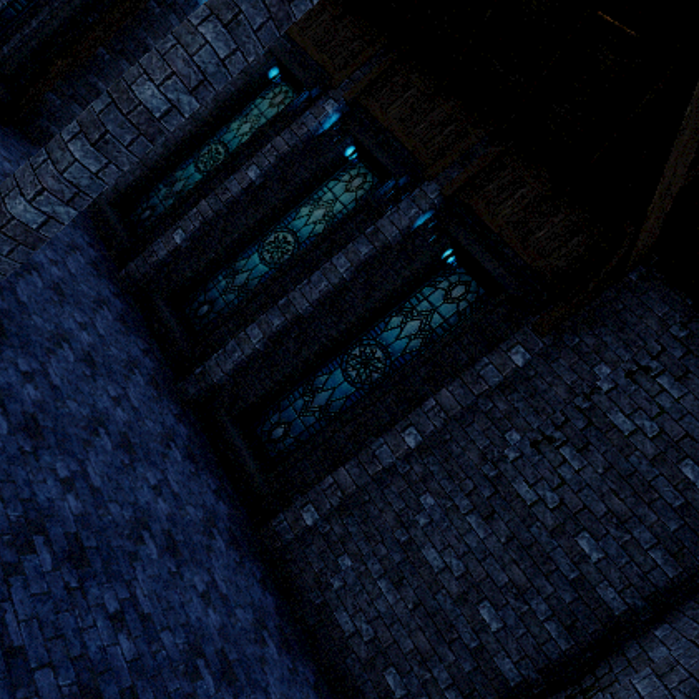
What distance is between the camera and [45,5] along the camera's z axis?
10359 millimetres

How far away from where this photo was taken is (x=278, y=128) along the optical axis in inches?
423

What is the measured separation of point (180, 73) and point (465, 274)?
18.2 ft

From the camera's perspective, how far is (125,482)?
6.38 m

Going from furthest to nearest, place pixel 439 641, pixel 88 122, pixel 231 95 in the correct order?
pixel 231 95
pixel 439 641
pixel 88 122

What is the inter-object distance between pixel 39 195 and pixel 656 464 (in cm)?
769

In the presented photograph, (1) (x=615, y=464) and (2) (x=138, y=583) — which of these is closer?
(2) (x=138, y=583)

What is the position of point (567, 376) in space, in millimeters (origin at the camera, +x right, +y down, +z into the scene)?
(3003, 360, 7558)

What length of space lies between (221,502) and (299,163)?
6.46 metres

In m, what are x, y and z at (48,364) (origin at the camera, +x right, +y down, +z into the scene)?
(-3.86, 0.18, 6.62)

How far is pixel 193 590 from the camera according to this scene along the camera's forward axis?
6.14 meters

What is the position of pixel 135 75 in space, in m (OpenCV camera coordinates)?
(-2.02, -2.57, 4.85)

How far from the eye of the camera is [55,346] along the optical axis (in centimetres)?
704

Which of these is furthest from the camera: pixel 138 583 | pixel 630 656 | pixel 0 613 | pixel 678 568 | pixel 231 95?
pixel 231 95

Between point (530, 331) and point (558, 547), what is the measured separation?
115 inches

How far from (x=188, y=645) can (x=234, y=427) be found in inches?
157

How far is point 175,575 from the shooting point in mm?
6031

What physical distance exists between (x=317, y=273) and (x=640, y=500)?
577cm

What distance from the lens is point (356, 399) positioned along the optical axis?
8870mm

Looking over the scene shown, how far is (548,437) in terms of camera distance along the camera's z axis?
24.3 ft

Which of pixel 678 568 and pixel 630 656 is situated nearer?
pixel 630 656

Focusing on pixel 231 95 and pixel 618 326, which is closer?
pixel 618 326

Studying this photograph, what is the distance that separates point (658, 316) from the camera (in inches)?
292
